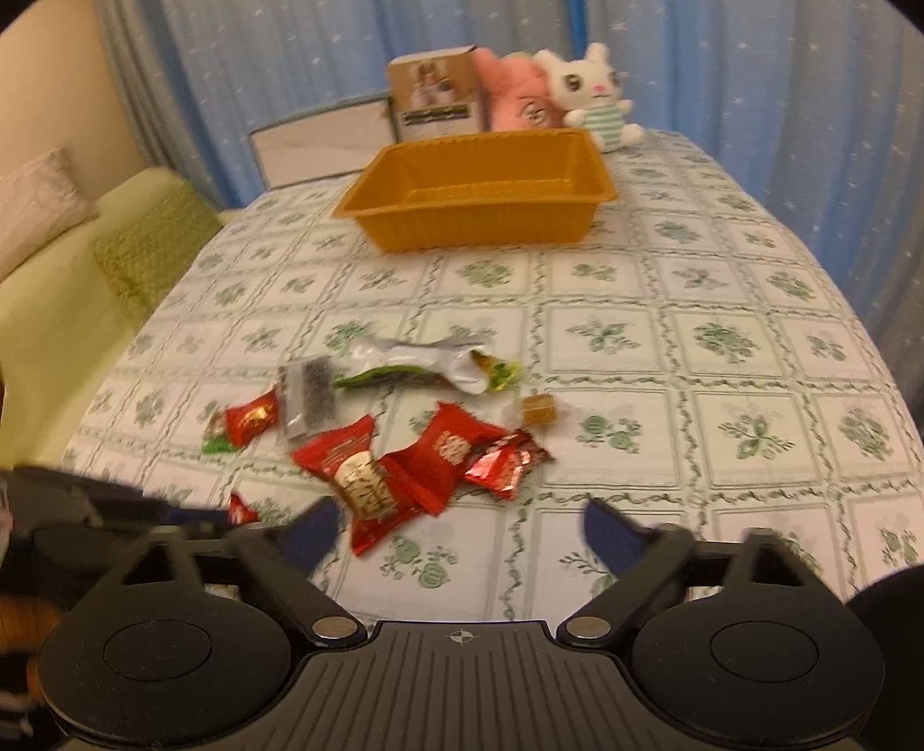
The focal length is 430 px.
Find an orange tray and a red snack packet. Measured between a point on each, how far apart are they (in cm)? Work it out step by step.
Orange tray: pixel (547, 173), depth ≈ 49.4 cm
Red snack packet: pixel (431, 465), depth ≈ 23.8 cm
Difference in the image plane ≈ 35.0 cm
Depth difference = 49.4 - 23.8 = 25.6 cm
Straight-line distance = √(difference in the image plane² + depth difference²) = √(35.0² + 25.6²) = 43.4 cm
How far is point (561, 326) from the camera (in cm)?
32.2
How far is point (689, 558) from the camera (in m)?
0.073
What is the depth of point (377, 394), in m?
0.306
